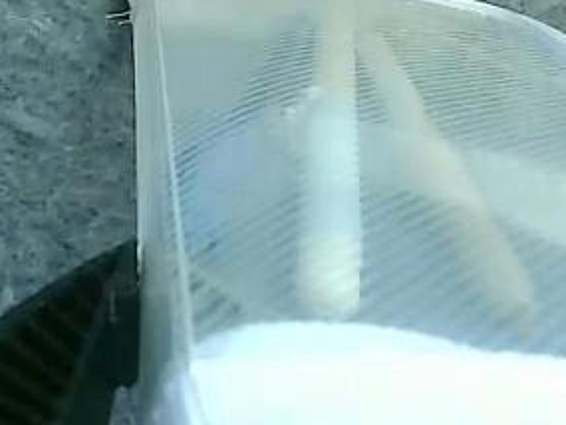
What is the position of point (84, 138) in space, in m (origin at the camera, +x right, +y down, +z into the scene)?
(-0.061, -0.023, 0.269)

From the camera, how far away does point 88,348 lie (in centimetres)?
11.4

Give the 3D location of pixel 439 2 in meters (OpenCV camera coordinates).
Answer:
(0.049, -0.066, 0.285)

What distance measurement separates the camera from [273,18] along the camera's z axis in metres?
0.25

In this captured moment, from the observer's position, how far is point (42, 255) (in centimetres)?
27.0

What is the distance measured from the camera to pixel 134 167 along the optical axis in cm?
27.3

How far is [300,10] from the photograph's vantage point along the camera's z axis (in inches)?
10.15

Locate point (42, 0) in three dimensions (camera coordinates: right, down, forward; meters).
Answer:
(-0.073, -0.065, 0.264)

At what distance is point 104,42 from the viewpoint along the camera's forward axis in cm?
26.8

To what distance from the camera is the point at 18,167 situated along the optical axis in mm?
266

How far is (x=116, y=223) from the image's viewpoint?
27.2cm

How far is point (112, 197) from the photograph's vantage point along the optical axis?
0.893 ft
